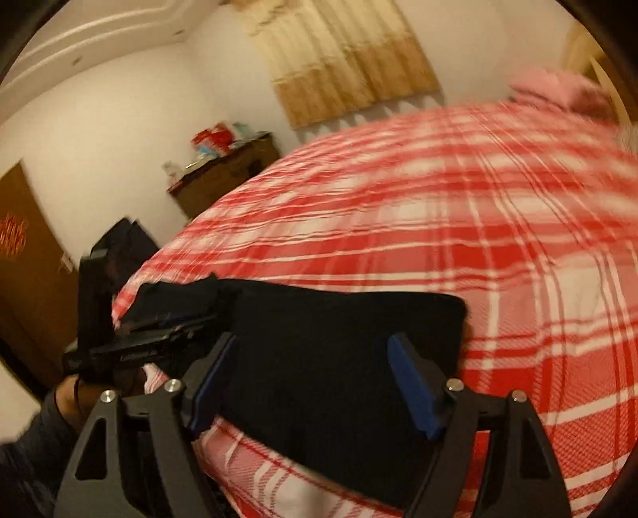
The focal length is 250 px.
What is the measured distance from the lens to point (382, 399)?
12.8 centimetres

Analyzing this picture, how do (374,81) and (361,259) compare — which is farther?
(374,81)

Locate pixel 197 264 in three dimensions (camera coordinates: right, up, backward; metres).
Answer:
(-0.242, 0.019, -0.485)

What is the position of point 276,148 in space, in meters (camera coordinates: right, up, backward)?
(-0.384, 1.416, -2.505)

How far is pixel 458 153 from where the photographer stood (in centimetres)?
38.0

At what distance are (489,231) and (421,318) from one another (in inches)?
5.45

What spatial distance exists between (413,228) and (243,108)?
115.01 inches

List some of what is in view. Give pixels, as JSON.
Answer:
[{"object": "brown door", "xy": [24, 255]}]

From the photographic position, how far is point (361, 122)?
1.972 metres

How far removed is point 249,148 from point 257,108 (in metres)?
0.591

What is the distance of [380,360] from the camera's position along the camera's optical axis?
0.147 meters

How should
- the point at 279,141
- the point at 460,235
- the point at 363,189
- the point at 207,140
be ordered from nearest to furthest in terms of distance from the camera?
the point at 460,235
the point at 363,189
the point at 207,140
the point at 279,141

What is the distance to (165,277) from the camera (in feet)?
1.643

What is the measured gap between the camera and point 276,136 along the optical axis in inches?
96.11

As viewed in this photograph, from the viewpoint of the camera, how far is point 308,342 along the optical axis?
184 millimetres

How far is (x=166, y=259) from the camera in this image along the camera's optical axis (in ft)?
1.958

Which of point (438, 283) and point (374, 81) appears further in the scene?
point (374, 81)

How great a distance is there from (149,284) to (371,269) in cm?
46.1
